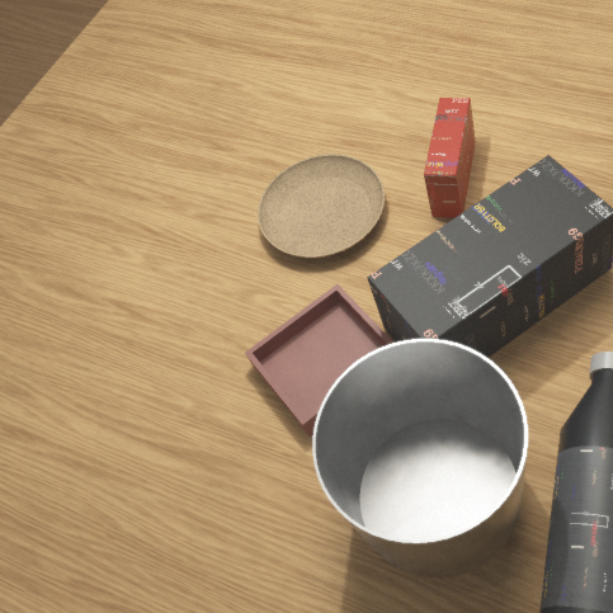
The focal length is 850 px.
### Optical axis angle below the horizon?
55 deg

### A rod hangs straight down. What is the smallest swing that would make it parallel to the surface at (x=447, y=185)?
0 deg

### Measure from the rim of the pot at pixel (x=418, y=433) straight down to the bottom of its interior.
0.105 m

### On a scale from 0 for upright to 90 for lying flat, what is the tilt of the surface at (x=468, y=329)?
0 deg

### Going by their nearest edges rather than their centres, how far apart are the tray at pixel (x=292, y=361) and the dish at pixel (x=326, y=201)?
0.034 m

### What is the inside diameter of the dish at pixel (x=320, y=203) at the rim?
0.111 m

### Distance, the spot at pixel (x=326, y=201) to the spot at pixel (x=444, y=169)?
0.127 m

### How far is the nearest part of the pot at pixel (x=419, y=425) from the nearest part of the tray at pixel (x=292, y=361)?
0.039 m

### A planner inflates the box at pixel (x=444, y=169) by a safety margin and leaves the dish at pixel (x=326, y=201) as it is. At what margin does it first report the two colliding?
0.040 m

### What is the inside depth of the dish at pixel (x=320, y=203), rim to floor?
0.014 m

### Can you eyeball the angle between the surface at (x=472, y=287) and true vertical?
90 deg

